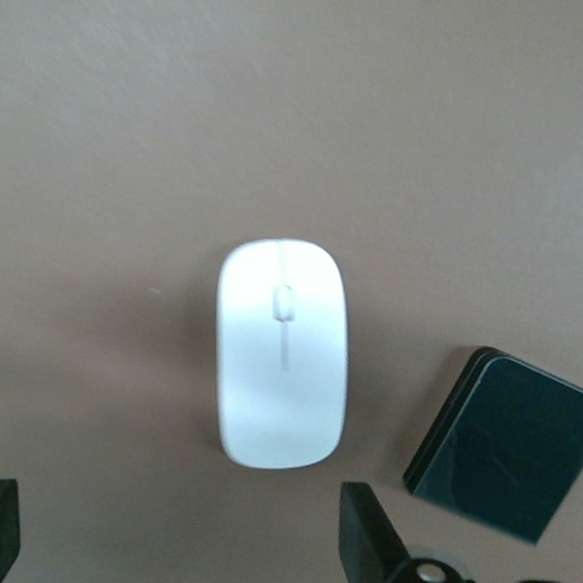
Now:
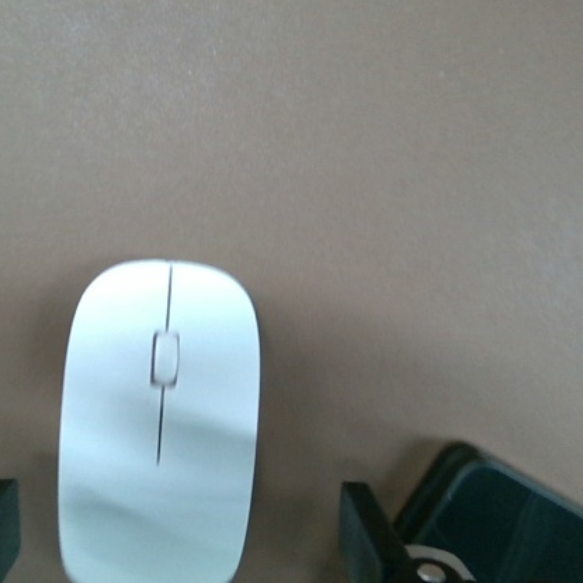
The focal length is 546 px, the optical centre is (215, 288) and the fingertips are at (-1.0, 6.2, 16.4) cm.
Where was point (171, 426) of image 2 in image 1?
[291, 346]
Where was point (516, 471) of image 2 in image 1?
[527, 363]
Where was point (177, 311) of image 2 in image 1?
[287, 271]
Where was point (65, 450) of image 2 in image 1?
[223, 367]
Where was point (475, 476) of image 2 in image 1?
[496, 365]
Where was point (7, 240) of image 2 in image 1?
[167, 236]
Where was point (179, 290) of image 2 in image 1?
[286, 257]
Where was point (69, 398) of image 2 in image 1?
[222, 334]
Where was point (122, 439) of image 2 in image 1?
[260, 357]
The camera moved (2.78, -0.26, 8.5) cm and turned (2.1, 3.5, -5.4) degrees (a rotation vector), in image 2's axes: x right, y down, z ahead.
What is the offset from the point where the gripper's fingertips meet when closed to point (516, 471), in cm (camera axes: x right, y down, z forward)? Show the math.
In image 1: (527, 363)
Lens distortion: small
With the camera's turn undone = (527, 363) rotated by (-2.1, -3.5, 5.4) degrees = (477, 408)
Disparity in y = 408 − 471 = -63 px
Pixels from centre = 408 − 288 = 120 px
Depth = (focal length × move down − pixels from centre × move ahead) / disparity = (546 × (-0.26) − 120 × 8.5) / (-63) = (-141.96 − 1020) / (-63) = -1161.96 / (-63) = 18.4 cm
Right of the camera ≈ 10.3 cm
Down from the camera ≈ 6.2 cm
Offset = (right, down, depth) − fingertips = (10.3, 6.2, 18.4) − (-1.0, 6.2, 16.4) = (11.3, 0.0, 2.0) cm
Between the fingers? no
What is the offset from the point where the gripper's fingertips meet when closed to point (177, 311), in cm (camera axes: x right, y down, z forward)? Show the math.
In image 1: (287, 271)
Lens distortion: small
With the camera's turn undone = (287, 271) rotated by (-2.1, -3.5, 5.4) degrees = (254, 296)
Disparity in x = 254 − 177 = 77 px
Pixels from centre = 254 − 215 = 39 px
Depth = (focal length × move right − pixels from centre × move ahead) / disparity = (546 × 2.78 − 39 × 8.5) / 77 = (1517.88 − 331.5) / 77 = 1186.38 / 77 = 15.4 cm
Right of the camera = (x − centre x) × depth / focal length = (177 − 215) × 15.4 / 546 = -1.1 cm
Down from the camera = (y − centre y) × depth / focal length = (311 − 288) × 15.4 / 546 = 0.6 cm
Offset = (right, down, depth) − fingertips = (-1.1, 0.6, 15.4) − (-1.0, 6.2, 16.4) = (-0.1, -5.6, -1.0) cm
Between the fingers? no
